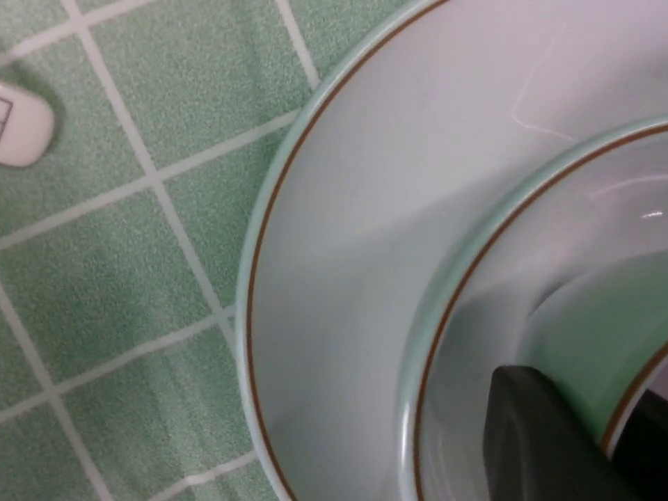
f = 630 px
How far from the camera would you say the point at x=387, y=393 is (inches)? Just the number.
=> 6.3
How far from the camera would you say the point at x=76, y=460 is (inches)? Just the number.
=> 6.2
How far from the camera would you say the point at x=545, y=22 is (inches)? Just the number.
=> 6.1
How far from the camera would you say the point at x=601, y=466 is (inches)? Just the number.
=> 3.6
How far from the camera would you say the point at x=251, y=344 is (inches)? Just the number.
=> 5.7
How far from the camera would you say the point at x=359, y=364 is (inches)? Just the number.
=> 6.2
